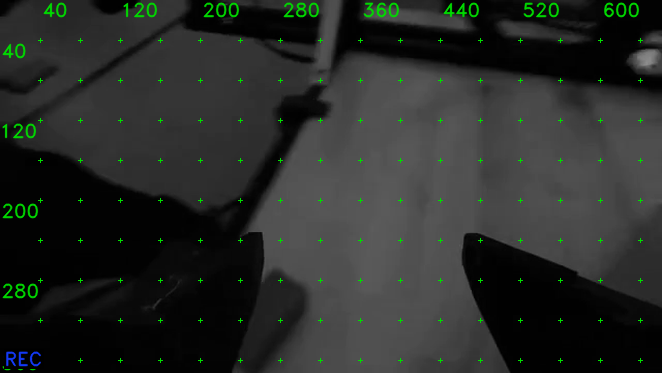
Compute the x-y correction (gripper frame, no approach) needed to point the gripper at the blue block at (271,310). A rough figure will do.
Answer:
52mm to the left and 95mm down
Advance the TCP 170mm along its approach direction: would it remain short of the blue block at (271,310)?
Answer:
no
